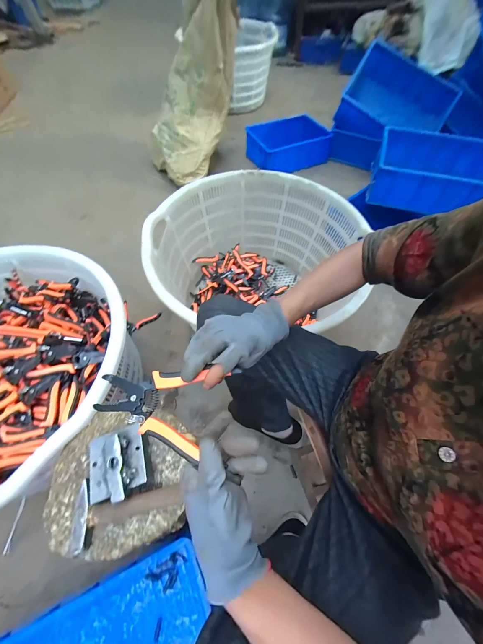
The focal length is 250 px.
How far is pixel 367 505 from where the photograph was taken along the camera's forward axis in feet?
1.11

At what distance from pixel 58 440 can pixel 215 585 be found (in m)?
0.39

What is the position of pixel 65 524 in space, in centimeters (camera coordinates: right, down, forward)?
(-26.6, 30.7, 35.9)

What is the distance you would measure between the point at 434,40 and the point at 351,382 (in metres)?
2.50

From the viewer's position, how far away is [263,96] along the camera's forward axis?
5.414 ft

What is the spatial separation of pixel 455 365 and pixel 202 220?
874mm

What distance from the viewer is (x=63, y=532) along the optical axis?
1.163 ft

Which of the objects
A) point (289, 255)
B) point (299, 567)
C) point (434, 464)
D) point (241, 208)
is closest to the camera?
point (434, 464)

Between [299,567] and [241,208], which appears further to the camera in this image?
[241,208]

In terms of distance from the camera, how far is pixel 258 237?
1034 mm

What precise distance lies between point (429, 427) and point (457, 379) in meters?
0.05

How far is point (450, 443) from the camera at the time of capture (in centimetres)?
20.1

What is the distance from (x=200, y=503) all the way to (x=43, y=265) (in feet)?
2.55

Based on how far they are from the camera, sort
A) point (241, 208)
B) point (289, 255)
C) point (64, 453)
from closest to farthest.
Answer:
point (64, 453) → point (241, 208) → point (289, 255)

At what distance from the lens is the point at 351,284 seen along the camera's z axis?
1.222ft

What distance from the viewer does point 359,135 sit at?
50.08 inches

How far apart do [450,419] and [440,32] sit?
264.9 centimetres

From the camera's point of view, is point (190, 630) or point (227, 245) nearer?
point (190, 630)

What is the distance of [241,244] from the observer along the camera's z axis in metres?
1.04

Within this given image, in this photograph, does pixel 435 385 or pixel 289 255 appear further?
pixel 289 255

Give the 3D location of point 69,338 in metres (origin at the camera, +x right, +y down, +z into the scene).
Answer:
(-0.393, 0.042, 0.574)

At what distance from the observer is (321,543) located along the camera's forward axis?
0.31 m

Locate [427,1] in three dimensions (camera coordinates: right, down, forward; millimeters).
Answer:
(1115, -1895, 1561)
